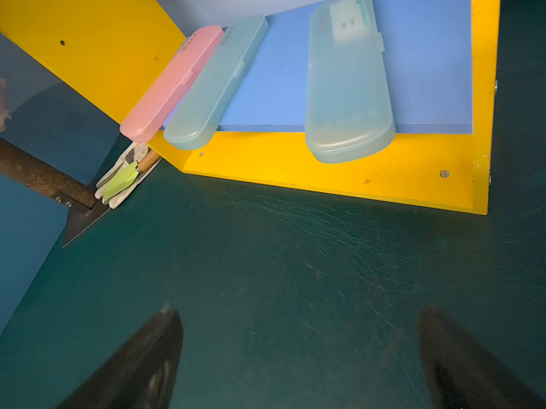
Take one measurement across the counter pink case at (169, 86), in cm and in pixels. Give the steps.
True size ~ 21.8 cm
Edge pixels: (131, 139), (213, 25)
Size in the image = sqrt((213 - 131)**2 + (139 - 25)**2) = 140 px
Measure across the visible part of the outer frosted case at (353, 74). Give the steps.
True size ~ 7.5 cm
Edge pixels: (307, 81), (384, 70)
Size in the image = sqrt((384 - 307)**2 + (81 - 70)**2) = 78 px
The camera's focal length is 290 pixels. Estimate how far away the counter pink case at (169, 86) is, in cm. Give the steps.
Distance = focal length * true size / size in the image = 290 * 21.8 / 140 = 45.2 cm
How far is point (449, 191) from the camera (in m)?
0.33
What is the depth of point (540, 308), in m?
0.25
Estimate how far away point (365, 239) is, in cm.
35.3
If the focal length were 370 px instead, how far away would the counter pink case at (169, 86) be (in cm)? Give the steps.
Distance = focal length * true size / size in the image = 370 * 21.8 / 140 = 57.6 cm
